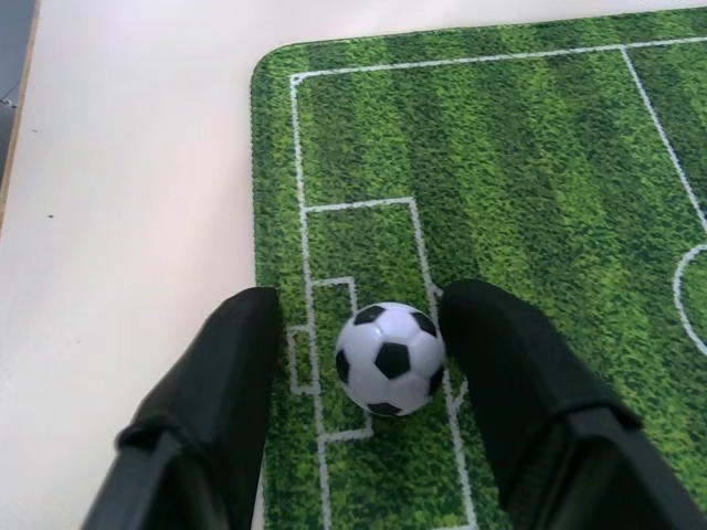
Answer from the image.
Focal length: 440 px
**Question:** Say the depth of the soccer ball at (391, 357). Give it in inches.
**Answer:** 3.2 inches.

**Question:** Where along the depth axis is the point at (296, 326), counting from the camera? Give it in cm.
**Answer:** 10.3 centimeters.

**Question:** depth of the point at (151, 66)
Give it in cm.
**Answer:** 13.8 centimeters.

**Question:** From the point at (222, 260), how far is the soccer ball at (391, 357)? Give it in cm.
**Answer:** 5.4 centimeters.

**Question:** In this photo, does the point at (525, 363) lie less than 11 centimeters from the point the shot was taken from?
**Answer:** Yes.

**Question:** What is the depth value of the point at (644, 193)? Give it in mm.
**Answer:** 115 millimeters.

